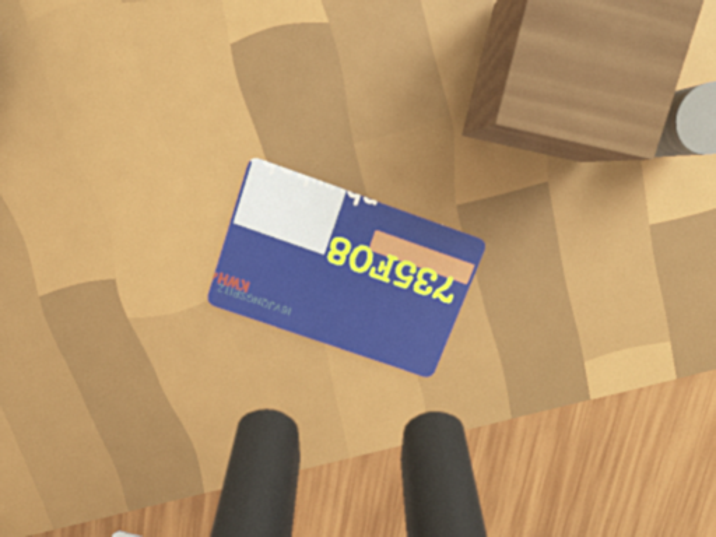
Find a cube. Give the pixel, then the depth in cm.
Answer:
[581,76], 12.1 cm

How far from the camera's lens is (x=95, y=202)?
168mm

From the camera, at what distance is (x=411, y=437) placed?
4.05 inches

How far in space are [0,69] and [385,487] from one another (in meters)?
0.198

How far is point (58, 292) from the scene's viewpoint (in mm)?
174

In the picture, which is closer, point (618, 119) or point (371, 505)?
point (618, 119)

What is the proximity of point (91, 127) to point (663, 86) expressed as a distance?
0.555 ft

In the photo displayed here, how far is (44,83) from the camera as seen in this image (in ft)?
0.527

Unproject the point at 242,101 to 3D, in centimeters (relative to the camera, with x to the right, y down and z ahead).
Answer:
(-3.8, -5.5, 16.2)

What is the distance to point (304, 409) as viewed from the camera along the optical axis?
0.183m

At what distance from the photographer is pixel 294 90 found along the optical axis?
16.1 centimetres

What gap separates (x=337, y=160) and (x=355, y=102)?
0.019m

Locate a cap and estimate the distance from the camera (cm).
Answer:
(690, 123), 13.9 cm

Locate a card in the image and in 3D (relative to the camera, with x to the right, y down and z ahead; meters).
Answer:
(343,269), at (-0.005, 0.000, 0.172)

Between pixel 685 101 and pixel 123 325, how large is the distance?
19.2cm

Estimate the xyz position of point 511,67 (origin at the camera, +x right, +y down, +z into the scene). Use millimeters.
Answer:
(38, -49, 121)

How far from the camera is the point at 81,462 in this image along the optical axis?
187mm

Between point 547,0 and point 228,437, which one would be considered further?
point 228,437

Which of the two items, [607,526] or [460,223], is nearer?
[460,223]

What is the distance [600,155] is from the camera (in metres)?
0.139
